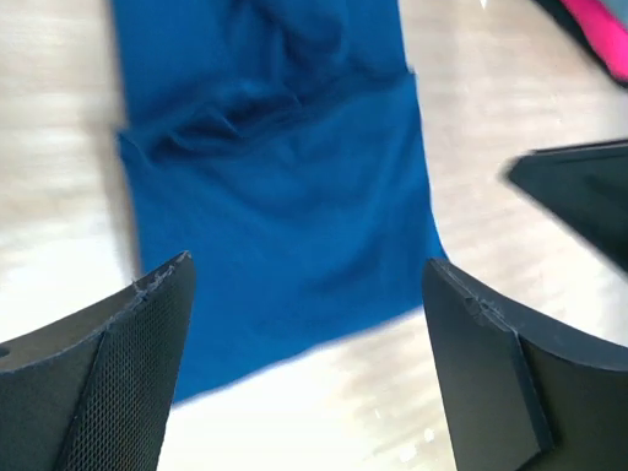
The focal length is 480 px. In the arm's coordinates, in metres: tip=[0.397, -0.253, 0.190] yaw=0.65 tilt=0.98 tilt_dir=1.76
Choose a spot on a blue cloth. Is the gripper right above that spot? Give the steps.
Blue cloth: pixel (270, 141)
Where the gripper would land: (157, 226)
Error right in the image ≈ 0.075 m
Error up in the image ≈ 0.054 m
Image right, in the arm's axes = (cos(yaw), sin(yaw)) = (cos(0.65), sin(0.65)) = (0.796, 0.605)
Image up, in the arm's axes = (-sin(yaw), cos(yaw)) = (-0.605, 0.796)
Move = error right * image right + error up * image up = 0.075 * (0.796, 0.605) + 0.054 * (-0.605, 0.796) = (0.027, 0.088) m
Goal = tip + move = (0.397, -0.253) + (0.027, 0.088) = (0.424, -0.165) m
Distance to move = sqrt(0.027^2 + 0.088^2) = 0.092 m
Lined up (within 0.02 m)? 0.092 >= 0.02, so no
